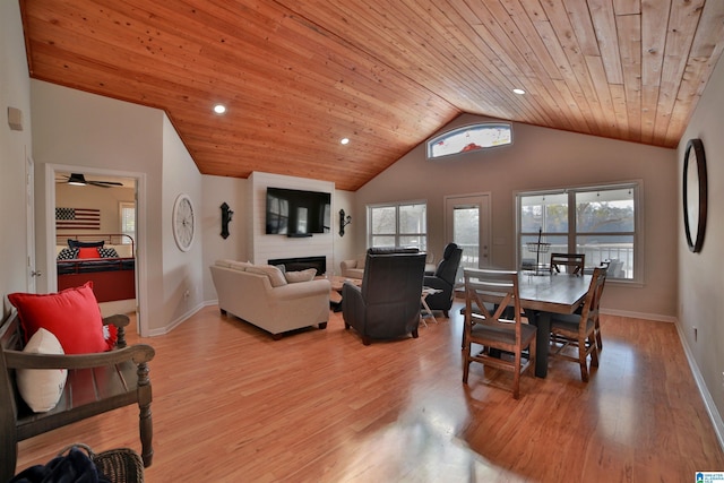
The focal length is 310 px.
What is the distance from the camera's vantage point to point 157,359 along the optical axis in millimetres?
3277

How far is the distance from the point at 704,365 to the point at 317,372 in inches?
125

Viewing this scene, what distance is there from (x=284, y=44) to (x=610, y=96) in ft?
11.8

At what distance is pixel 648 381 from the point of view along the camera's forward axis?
107 inches

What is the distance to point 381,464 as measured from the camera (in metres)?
1.77

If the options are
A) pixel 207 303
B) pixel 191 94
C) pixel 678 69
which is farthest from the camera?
pixel 207 303

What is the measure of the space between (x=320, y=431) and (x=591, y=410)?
1966mm

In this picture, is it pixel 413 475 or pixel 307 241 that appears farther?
pixel 307 241

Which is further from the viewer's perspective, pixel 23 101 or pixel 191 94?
pixel 191 94

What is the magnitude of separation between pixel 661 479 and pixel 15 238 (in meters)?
4.41

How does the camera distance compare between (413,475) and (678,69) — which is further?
(678,69)

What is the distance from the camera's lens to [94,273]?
4.65 m

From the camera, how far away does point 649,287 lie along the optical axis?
4.62 m

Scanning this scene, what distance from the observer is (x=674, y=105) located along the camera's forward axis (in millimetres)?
3035

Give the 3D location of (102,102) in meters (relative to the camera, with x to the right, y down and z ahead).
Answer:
(-2.99, -1.60, 3.62)

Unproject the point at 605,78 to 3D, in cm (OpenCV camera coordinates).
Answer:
(222, -149, 287)

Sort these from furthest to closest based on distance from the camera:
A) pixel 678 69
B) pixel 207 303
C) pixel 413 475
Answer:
pixel 207 303 > pixel 678 69 > pixel 413 475

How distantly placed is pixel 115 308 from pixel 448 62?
5852 millimetres

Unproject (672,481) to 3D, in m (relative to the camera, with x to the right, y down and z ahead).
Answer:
(1.62, 1.25, 1.64)

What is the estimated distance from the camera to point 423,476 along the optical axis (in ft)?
5.49

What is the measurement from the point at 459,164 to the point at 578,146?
80.6 inches

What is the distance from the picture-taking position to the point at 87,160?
3.55 metres

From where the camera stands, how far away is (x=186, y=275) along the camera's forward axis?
4945 millimetres
